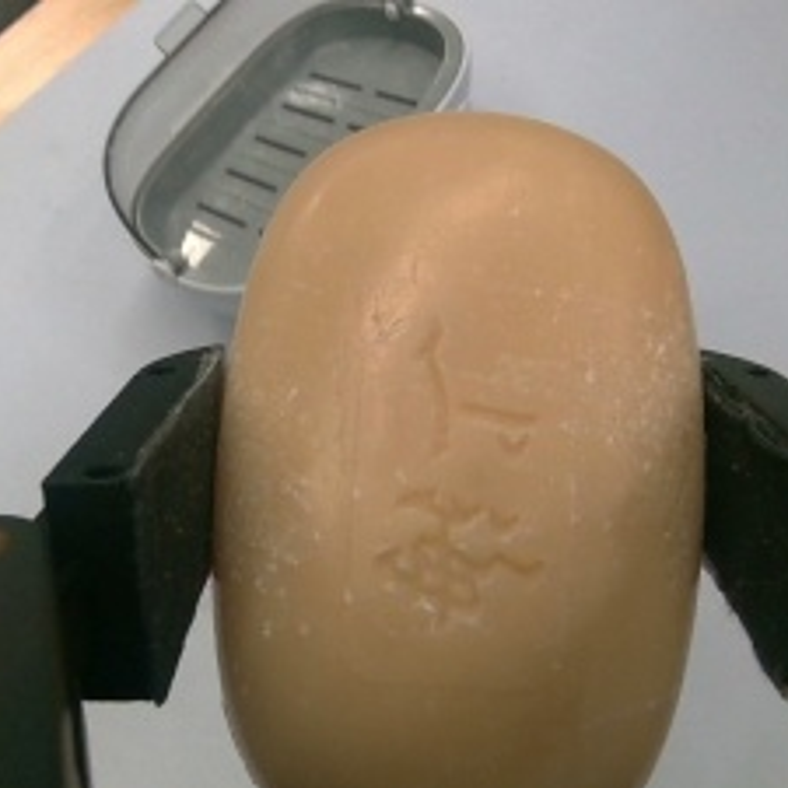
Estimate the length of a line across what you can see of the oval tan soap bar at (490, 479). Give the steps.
True span ≈ 5.8 cm
Edges: (218, 470), (701, 486)
Span in pixels = √((701 − 218)² + (486 − 470)²) = 483 px
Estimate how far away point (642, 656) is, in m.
0.085
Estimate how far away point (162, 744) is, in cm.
23.3
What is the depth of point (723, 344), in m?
0.259
